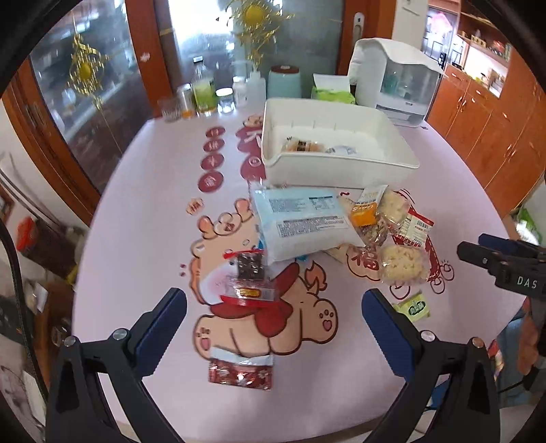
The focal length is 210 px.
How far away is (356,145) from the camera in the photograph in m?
0.478

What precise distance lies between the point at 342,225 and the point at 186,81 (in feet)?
2.228

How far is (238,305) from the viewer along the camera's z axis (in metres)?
0.281

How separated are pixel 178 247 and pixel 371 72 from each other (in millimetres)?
705

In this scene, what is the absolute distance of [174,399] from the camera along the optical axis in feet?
0.658

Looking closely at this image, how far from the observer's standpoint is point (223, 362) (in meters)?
0.227

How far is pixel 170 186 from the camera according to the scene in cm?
40.7

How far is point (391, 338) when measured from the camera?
0.071 metres

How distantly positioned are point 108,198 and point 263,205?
40.3cm

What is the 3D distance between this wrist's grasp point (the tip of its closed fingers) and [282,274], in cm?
17.9

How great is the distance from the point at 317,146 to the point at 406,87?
44.0cm

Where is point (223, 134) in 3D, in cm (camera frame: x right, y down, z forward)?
(-12.9, -25.8, 50.7)

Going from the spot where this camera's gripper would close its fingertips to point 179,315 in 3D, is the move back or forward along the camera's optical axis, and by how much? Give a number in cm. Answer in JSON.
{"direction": "back", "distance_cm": 3.5}

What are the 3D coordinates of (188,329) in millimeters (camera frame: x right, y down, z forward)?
(-120, 140, 260)

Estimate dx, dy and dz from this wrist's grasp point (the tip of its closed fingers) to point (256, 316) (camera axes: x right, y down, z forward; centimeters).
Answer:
(-2.0, 8.3, 14.3)

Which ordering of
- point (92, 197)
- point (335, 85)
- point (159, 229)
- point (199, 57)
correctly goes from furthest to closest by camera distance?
1. point (92, 197)
2. point (335, 85)
3. point (199, 57)
4. point (159, 229)

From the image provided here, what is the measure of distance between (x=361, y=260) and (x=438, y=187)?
1.145ft

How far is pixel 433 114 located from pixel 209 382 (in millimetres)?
2676

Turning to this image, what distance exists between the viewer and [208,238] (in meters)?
0.339

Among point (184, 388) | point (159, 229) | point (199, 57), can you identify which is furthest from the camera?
point (199, 57)

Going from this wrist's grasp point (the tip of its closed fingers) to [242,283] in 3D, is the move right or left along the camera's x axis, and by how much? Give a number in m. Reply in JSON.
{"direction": "left", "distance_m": 0.040}

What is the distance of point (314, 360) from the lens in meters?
0.238

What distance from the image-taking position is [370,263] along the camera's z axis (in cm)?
31.2

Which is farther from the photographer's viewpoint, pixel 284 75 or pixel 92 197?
pixel 92 197

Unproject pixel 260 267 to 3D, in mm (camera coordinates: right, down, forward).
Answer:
(-15, 51, 293)

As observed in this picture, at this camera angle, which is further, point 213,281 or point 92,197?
point 92,197

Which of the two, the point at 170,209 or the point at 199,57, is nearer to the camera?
the point at 170,209
